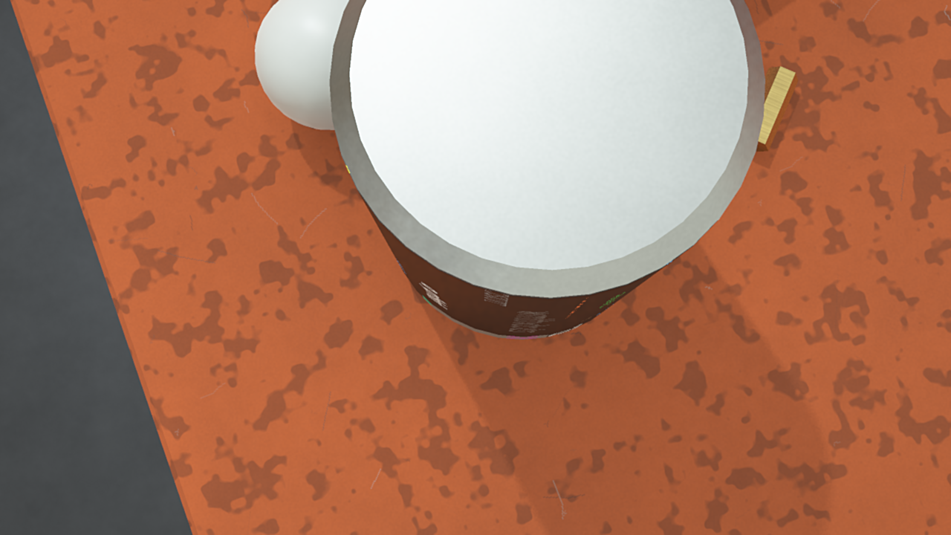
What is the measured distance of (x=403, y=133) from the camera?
15.5 centimetres

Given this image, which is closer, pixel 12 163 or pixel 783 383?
pixel 783 383

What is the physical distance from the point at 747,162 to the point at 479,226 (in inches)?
1.82

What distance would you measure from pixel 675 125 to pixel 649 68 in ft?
0.035

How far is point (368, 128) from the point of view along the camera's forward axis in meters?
0.155

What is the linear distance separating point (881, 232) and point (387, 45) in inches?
6.66

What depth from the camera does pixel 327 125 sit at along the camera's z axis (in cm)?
24.8

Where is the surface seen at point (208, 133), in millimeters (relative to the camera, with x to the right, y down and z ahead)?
(-76, -38, 269)

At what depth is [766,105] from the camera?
26.2 centimetres

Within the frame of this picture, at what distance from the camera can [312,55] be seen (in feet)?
0.767

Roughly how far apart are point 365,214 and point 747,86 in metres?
0.134

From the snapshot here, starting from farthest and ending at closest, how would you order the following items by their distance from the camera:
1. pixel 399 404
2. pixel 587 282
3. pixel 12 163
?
pixel 12 163
pixel 399 404
pixel 587 282

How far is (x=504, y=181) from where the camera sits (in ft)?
0.506

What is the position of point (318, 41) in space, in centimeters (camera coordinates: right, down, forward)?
(-3.9, -5.6, 23.3)

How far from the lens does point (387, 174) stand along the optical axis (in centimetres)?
15.4

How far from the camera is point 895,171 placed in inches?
10.51

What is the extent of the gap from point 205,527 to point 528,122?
158 mm

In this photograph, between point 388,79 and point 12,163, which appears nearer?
point 388,79

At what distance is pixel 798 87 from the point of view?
27.1 cm

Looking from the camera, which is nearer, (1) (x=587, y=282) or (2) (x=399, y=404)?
(1) (x=587, y=282)

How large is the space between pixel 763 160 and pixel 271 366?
0.149 metres

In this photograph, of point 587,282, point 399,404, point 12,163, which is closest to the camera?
point 587,282

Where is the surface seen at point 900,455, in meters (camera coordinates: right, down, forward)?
(0.115, 0.051, 0.256)
